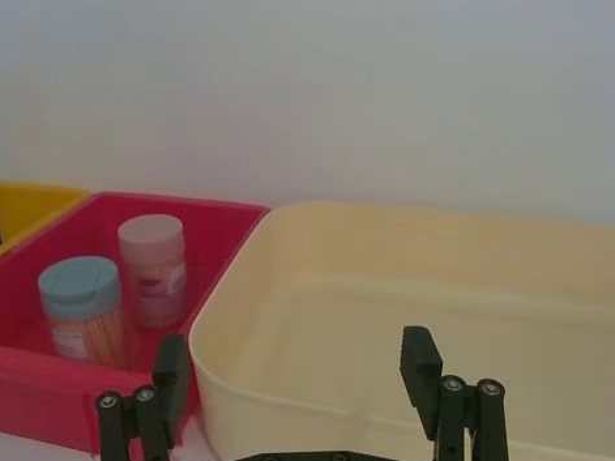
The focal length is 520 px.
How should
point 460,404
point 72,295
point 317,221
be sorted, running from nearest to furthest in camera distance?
point 460,404 < point 72,295 < point 317,221

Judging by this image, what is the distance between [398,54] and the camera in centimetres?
44.3

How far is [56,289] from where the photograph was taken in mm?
300

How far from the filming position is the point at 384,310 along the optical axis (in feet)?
1.438

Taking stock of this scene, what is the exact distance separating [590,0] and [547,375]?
0.928ft

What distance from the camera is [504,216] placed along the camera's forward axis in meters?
0.443

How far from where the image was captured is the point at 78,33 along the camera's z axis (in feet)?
1.569

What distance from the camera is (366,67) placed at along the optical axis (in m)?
0.452

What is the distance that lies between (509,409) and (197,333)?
0.219 metres

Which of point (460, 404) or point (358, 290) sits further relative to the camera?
point (358, 290)

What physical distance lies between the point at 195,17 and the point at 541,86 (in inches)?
11.97

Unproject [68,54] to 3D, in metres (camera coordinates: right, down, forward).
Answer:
(-0.236, -0.174, 0.489)

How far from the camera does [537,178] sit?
1.534 feet

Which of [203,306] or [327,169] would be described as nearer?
[203,306]

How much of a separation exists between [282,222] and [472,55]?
0.210m

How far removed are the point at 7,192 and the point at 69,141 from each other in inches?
3.25

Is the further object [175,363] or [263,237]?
[263,237]

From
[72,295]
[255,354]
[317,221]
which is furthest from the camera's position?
[317,221]

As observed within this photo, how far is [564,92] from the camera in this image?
0.433 meters

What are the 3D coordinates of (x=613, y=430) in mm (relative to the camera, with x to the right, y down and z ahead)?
(197, 130, 343)

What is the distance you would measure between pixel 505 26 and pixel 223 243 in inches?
11.67

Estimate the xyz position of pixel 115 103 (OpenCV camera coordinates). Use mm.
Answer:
(-193, -128, 504)

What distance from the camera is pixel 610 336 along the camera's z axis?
0.422m
